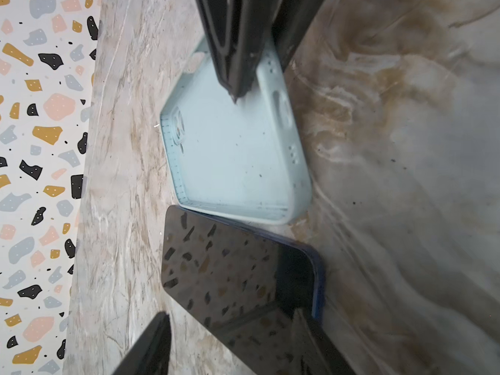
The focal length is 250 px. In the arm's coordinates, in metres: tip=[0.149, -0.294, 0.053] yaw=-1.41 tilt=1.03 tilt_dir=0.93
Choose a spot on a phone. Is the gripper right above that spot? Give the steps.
Phone: at (237, 270)
Spot straight below the gripper: (300, 306)
Offset right in the picture: about -0.042 m
Offset up in the picture: about 0.013 m
Picture right, in the arm's axes = (cos(yaw), sin(yaw)) = (cos(-1.41), sin(-1.41)) = (0.160, -0.987)
Picture up, in the arm's axes = (-sin(yaw), cos(yaw)) = (0.987, 0.160)
Move = offset right * picture right + offset up * picture up = -0.042 * (0.160, -0.987) + 0.013 * (0.987, 0.160) = (0.006, 0.044) m
Goal = tip + move = (0.149, -0.294) + (0.006, 0.044) = (0.155, -0.250) m
Length of the move = sqrt(0.006^2 + 0.044^2) = 0.044 m
Lined up (within 0.02 m)? 0.044 >= 0.02, so no
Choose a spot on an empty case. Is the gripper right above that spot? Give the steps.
Empty case: at (233, 154)
Spot straight below the gripper: (300, 306)
Offset right in the picture: about -0.013 m
Offset up in the picture: about 0.070 m
Picture right, in the arm's axes = (cos(yaw), sin(yaw)) = (cos(-1.41), sin(-1.41)) = (0.160, -0.987)
Picture up, in the arm's axes = (-sin(yaw), cos(yaw)) = (0.987, 0.160)
Move = offset right * picture right + offset up * picture up = -0.013 * (0.160, -0.987) + 0.070 * (0.987, 0.160) = (0.067, 0.024) m
Goal = tip + move = (0.149, -0.294) + (0.067, 0.024) = (0.216, -0.270) m
Length of the move = sqrt(0.067^2 + 0.024^2) = 0.071 m
Lined up (within 0.02 m)? 0.071 >= 0.02, so no
